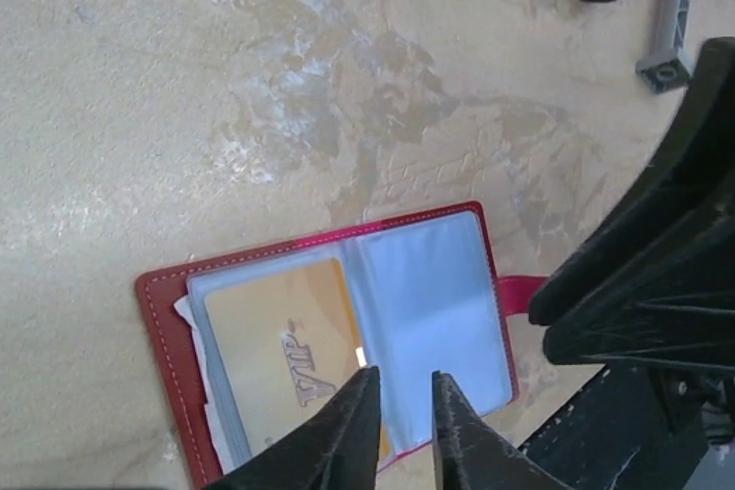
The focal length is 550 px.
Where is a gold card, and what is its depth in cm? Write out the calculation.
Pixel: (286, 333)
Endpoints: (227, 375), (359, 335)
Apparent size = √((359 - 227)² + (375 - 335)²) = 138 px
Actual size ≈ 5.2 cm
Depth = focal length · actual size / apparent size = 550 · 5.2 / 138 = 20.7 cm
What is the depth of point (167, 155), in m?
0.18
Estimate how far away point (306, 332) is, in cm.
20.5
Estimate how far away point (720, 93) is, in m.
0.18
